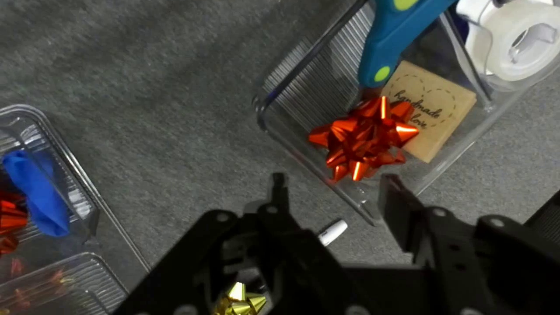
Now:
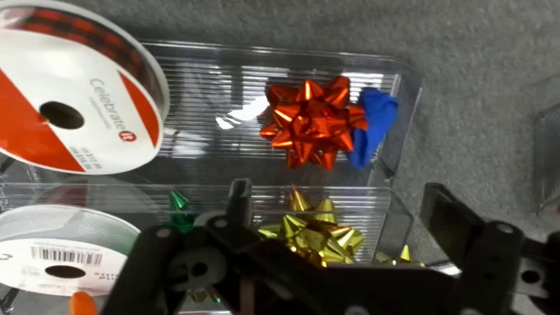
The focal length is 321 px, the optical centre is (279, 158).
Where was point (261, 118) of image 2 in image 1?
out of view
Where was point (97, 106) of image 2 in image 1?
out of view
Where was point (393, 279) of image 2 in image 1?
on the gripper
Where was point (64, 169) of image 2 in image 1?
out of view
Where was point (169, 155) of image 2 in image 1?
out of view
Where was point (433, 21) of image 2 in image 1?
[21, 46]
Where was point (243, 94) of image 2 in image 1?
out of view
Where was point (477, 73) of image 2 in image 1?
[137, 76]
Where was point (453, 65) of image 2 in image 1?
[98, 81]
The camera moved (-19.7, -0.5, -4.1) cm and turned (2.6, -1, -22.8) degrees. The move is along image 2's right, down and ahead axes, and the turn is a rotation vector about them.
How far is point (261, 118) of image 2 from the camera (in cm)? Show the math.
Same point in image 1: out of view, so can't triangulate
Estimated depth ≈ 22.5 cm
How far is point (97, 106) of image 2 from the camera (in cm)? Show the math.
Same point in image 1: out of view, so can't triangulate
Estimated depth ≈ 15.9 cm
